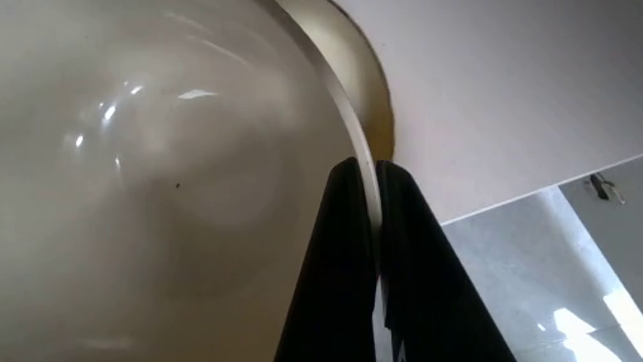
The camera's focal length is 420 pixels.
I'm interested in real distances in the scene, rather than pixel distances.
pixel (27, 161)–pixel (243, 211) distance	8 cm
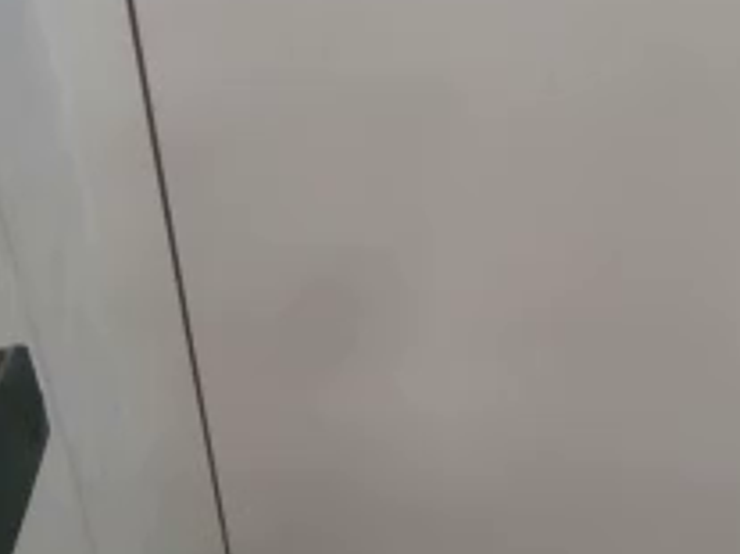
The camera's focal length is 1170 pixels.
pixel (262, 280)–pixel (691, 169) distance	19 cm
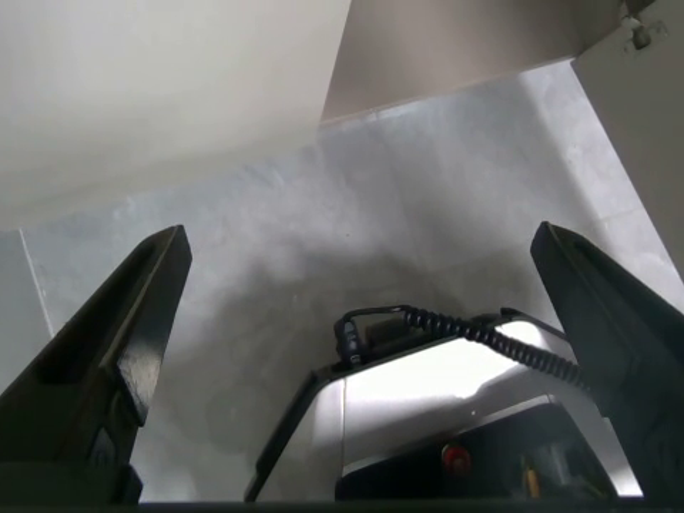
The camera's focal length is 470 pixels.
pixel (318, 63)–pixel (614, 110) distance	47 cm
